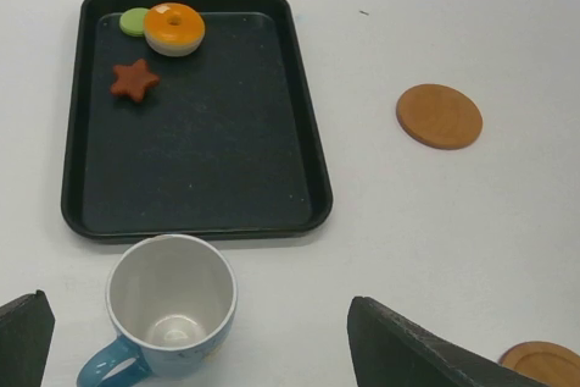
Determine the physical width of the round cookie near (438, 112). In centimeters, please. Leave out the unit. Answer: 9.0
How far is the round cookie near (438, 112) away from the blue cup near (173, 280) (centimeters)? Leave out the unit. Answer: 35.8
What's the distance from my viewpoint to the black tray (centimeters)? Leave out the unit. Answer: 51.4
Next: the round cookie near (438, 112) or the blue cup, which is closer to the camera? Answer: blue cup
